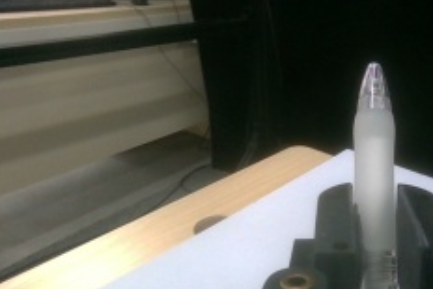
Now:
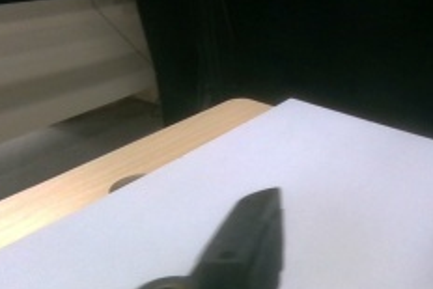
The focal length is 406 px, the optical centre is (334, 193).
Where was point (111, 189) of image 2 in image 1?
[196, 229]
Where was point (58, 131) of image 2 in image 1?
[115, 160]
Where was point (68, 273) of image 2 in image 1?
out of view
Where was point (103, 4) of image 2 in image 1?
[168, 48]
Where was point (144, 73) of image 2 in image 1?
[198, 109]
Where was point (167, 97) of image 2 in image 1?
[217, 133]
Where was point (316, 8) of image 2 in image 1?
[366, 59]
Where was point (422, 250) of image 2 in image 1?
out of view
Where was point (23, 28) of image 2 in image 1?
[99, 70]
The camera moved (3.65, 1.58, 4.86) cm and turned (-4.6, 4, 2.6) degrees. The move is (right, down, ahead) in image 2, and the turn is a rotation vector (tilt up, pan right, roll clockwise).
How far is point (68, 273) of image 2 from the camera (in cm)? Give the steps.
Match in image 1: out of view, so can't triangulate
Depth by eye ≈ 29.1 cm
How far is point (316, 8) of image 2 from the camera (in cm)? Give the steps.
Match in image 1: (366, 59)
Lens distortion: small
With the camera's turn undone = (366, 59) rotated by (4.6, -4, -2.6) degrees = (331, 21)
Disparity in x = 331 - 316 = 15 px
Pixels from centre = 331 - 334 = -3 px
Depth = (focal length * move right - pixels from centre * move ahead) / disparity = (406 * 3.65 - (-3) * 4.86) / 15 = (1481.9 - (-14.58)) / 15 = 1496.48 / 15 = 99.8 cm
